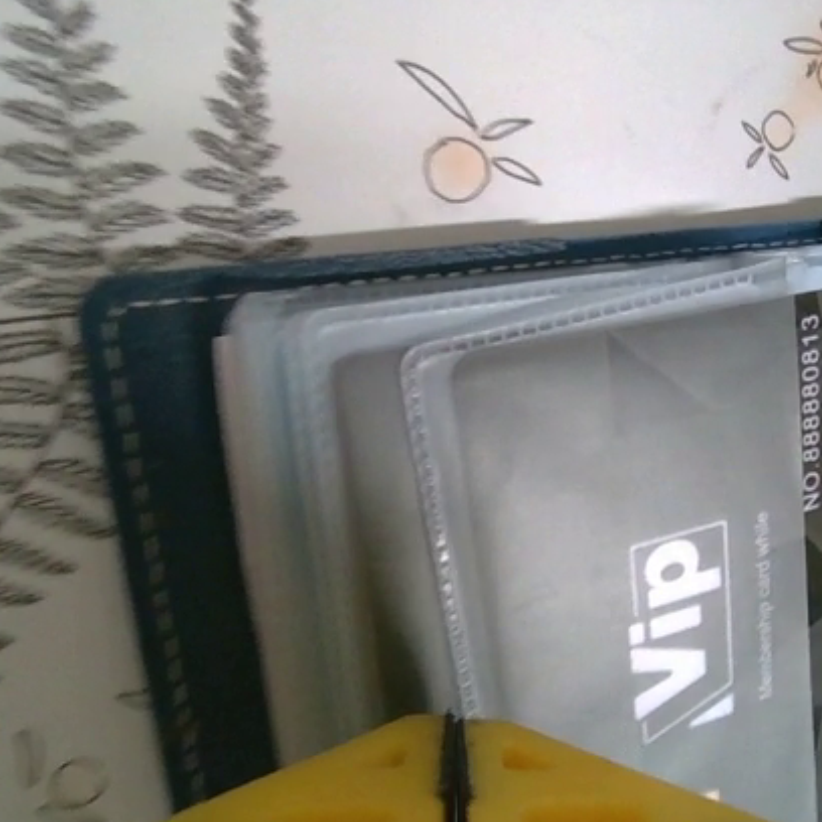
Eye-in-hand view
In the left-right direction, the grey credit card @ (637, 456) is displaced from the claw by 1 in right.
